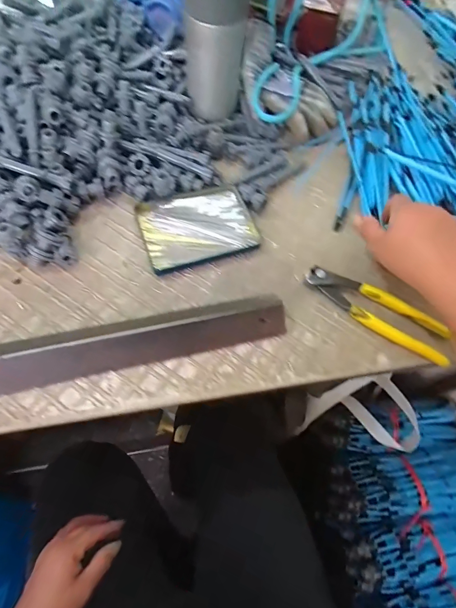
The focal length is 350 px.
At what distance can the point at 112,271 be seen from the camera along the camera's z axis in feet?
1.214

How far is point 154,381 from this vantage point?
326 mm

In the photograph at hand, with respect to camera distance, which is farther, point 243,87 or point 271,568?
point 243,87

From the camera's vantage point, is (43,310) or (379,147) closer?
(43,310)

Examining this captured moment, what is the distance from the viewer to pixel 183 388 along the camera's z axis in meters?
0.324

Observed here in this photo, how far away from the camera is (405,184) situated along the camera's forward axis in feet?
1.440

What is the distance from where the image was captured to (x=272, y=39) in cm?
47.7

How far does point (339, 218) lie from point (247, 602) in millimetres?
431

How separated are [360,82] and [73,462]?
79.3 cm

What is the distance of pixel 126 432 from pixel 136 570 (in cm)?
43.5

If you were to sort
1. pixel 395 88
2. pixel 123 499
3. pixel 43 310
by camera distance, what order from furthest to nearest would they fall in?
pixel 123 499
pixel 395 88
pixel 43 310

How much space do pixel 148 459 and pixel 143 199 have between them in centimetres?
83.8

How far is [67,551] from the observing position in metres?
0.385

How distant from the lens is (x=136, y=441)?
3.268ft

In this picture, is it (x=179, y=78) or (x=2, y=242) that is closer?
(x=2, y=242)

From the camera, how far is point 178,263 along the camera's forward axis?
1.251 ft

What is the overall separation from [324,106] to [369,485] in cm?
64.9

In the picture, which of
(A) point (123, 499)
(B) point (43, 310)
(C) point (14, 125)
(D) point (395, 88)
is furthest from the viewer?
(A) point (123, 499)

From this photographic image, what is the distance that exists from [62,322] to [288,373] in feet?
0.750

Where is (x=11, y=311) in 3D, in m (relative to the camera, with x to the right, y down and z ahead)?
(-0.216, 0.007, 0.344)

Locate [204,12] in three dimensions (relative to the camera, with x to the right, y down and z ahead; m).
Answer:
(-0.025, -0.309, 0.366)

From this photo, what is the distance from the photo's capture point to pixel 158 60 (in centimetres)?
44.3

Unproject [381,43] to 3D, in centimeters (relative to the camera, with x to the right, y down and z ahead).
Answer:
(26.6, -45.2, 59.9)
